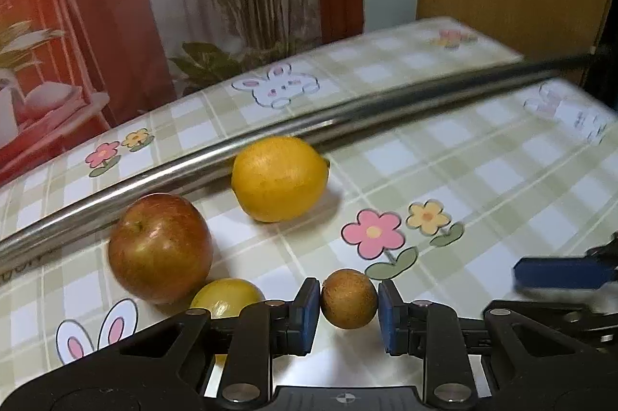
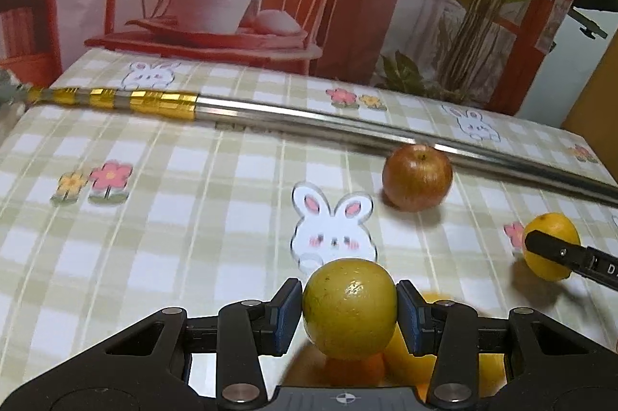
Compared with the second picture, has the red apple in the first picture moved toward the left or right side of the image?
left
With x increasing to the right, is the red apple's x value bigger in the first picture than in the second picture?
no
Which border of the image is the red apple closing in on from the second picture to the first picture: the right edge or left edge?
left edge
